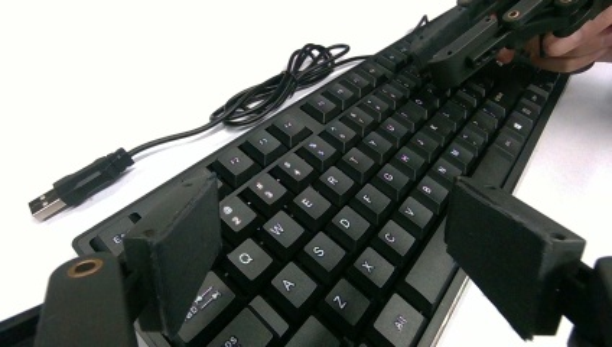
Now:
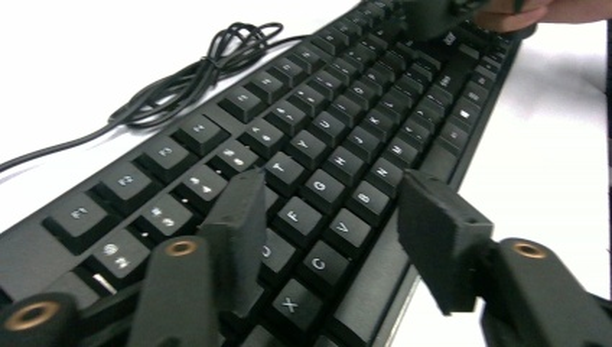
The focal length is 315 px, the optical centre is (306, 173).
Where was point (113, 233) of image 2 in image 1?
[228, 198]
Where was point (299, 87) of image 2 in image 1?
[367, 97]
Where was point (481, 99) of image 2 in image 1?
[533, 113]
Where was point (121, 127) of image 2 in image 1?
[220, 124]
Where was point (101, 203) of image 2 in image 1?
[217, 176]
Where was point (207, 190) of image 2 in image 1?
[297, 173]
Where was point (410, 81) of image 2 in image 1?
[465, 96]
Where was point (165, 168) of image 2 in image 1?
[263, 154]
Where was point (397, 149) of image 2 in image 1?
[455, 152]
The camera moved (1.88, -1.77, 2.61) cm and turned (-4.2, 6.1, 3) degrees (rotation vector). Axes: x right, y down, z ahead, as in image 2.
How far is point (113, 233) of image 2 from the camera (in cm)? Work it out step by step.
In image 1: (228, 198)
Lens distortion: small
Without the rotation = (228, 198) rotated by (4.2, -6.1, -3) degrees = (193, 180)
Parallax in x = 193 − 113 = 80 px
Pixels from centre = 193 − 306 = -113 px
Depth = (focal length × move right − pixels from centre × move ahead) / parallax = (315 × 1.88 − (-113) × 2.61) / 80 = (592.2 − (-294.93)) / 80 = 887.13 / 80 = 11.1 cm
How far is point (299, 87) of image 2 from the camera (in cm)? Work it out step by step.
In image 1: (367, 97)
Lens distortion: small
Without the rotation = (367, 97) rotated by (4.2, -6.1, -3) degrees = (329, 71)
Parallax in x = 329 − 299 = 30 px
Pixels from centre = 329 − 306 = 23 px
Depth = (focal length × move right − pixels from centre × move ahead) / parallax = (315 × 1.88 − 23 × 2.61) / 30 = (592.2 − 60.03) / 30 = 532.17 / 30 = 17.7 cm
